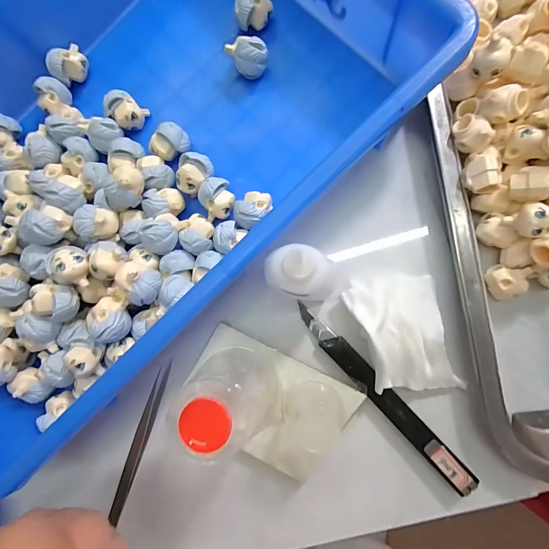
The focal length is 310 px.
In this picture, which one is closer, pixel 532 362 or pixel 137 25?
pixel 532 362

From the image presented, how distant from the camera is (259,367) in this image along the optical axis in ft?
0.69

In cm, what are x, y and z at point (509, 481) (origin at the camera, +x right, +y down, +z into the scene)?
(14.9, 13.1, 19.7)

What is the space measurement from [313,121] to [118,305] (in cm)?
18.5

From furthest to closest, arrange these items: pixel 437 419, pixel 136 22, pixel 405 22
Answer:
pixel 136 22 → pixel 437 419 → pixel 405 22

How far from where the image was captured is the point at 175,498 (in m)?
0.22

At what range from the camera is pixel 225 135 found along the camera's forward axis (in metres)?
0.23

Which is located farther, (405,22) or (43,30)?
(43,30)

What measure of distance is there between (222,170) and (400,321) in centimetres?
16.3

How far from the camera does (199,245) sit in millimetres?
208

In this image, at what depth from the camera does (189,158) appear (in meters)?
0.21

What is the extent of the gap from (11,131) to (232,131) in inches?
6.73

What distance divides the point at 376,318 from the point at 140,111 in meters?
0.22

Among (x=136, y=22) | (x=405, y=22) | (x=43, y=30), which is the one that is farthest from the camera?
(x=136, y=22)

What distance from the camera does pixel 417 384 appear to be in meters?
0.20

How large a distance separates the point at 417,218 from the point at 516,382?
0.405ft

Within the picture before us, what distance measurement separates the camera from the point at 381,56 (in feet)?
0.70

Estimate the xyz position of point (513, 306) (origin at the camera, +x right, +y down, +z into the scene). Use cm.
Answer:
(15.8, 2.1, 20.5)

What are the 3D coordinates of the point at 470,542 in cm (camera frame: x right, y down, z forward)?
(40.8, 56.0, 65.0)

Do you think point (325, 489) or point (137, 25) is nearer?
point (325, 489)

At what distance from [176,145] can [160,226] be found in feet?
0.20

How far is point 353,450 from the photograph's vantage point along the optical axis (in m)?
0.21

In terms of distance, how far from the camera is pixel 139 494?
217 millimetres
